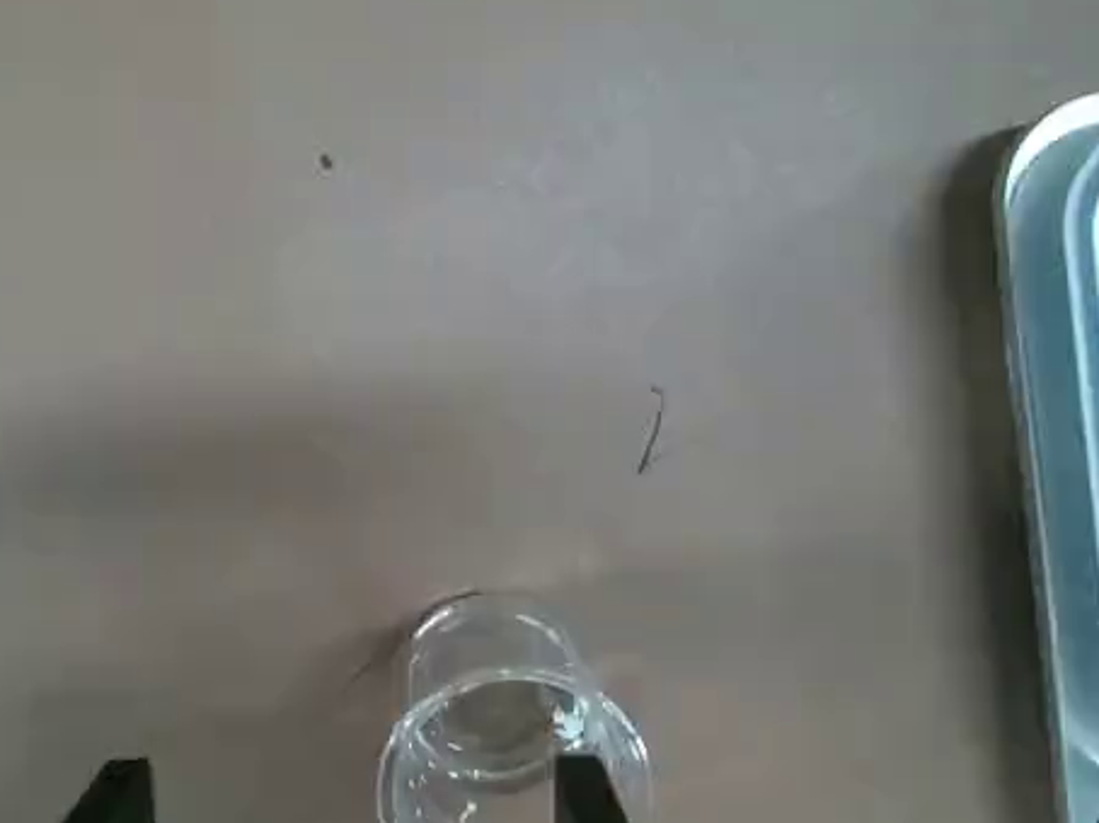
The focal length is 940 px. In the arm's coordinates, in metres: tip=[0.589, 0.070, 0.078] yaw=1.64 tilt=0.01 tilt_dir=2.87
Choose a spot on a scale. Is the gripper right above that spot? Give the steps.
Scale: pixel (1090, 197)
Going straight down, the gripper lands at: (377, 648)
Gap right in the image ~ 0.141 m
Gap up in the image ~ 0.100 m
Image right, in the arm's axes = (cos(yaw), sin(yaw)) = (cos(1.64), sin(1.64)) = (-0.069, 0.998)
Image up, in the arm's axes = (-sin(yaw), cos(yaw)) = (-0.998, -0.069)
Move = gap right * image right + gap up * image up = 0.141 * (-0.069, 0.998) + 0.100 * (-0.998, -0.069) = (-0.110, 0.134) m
Target = tip + move = (0.589, 0.070) + (-0.110, 0.134) = (0.479, 0.204) m
Distance to move = sqrt((-0.110)**2 + 0.134**2) = 0.173 m
Lined up (within 0.02 m)? 0.173 >= 0.02, so no
